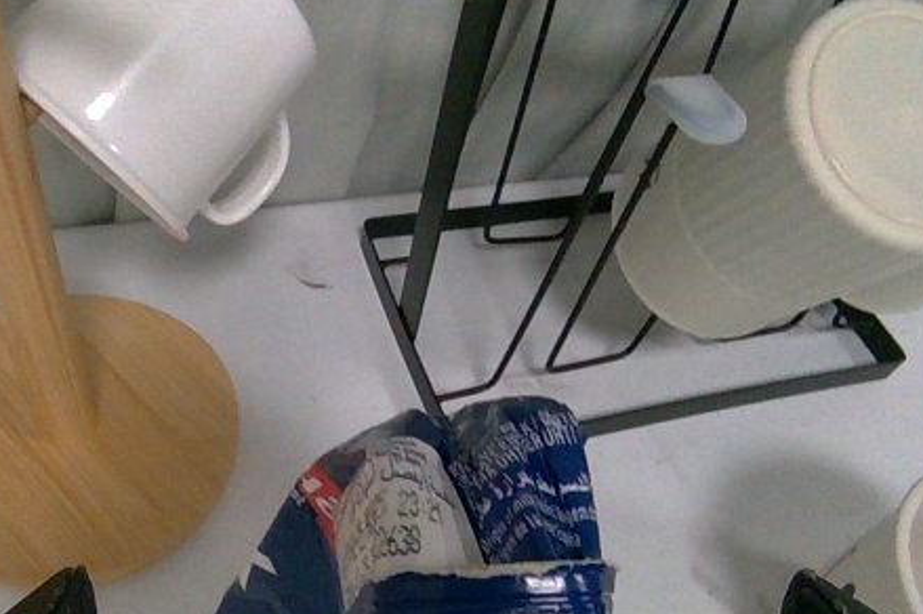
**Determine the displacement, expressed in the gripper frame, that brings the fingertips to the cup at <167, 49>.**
Left by 5.3 cm, then up by 4.1 cm, then forward by 14.6 cm.

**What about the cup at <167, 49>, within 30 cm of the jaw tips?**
Yes.

